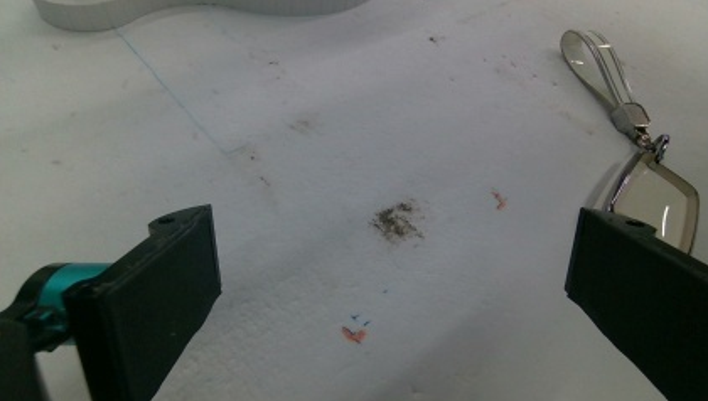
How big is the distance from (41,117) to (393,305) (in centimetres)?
19.0

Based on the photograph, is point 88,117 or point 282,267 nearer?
point 282,267

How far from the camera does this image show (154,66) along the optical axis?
208 millimetres

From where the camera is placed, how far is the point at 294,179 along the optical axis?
174mm

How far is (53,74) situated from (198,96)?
0.077 meters

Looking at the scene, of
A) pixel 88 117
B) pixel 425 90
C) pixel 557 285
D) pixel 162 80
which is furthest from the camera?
pixel 425 90

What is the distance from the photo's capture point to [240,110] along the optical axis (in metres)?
0.196

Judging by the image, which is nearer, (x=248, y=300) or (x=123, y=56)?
(x=248, y=300)

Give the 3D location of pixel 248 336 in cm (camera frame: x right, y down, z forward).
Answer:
(-3.8, 4.9, 13.2)

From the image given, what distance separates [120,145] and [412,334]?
0.158 m

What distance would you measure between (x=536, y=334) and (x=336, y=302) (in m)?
0.081

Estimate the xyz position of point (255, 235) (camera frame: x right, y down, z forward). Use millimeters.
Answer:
(-42, 15, 155)

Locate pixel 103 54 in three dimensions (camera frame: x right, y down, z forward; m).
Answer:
(-0.143, -0.083, 0.208)

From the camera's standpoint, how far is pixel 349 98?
0.693 ft

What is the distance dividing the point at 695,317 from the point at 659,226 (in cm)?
13.7

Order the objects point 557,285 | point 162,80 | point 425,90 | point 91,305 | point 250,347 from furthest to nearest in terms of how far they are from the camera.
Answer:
1. point 425,90
2. point 162,80
3. point 557,285
4. point 250,347
5. point 91,305

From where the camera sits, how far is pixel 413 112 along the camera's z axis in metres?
0.211

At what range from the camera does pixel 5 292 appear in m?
0.131

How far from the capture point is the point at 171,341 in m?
0.071

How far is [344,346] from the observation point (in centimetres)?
13.4

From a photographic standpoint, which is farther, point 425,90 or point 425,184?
point 425,90

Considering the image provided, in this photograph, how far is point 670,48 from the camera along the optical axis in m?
0.294

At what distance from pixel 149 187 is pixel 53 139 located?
0.184ft
